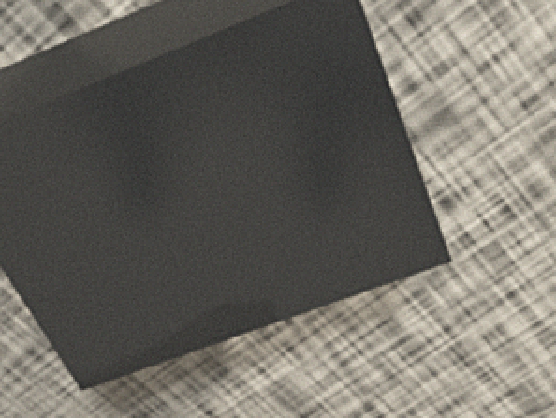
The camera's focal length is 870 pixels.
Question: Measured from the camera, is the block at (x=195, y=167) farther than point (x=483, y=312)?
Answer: nope

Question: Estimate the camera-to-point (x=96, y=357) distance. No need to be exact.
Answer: 14 cm

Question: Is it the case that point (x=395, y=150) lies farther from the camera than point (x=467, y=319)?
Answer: nope

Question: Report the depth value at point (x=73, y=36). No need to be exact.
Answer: 15 cm

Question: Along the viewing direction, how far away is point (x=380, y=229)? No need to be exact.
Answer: 13 cm

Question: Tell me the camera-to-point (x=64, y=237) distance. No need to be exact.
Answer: 13 cm

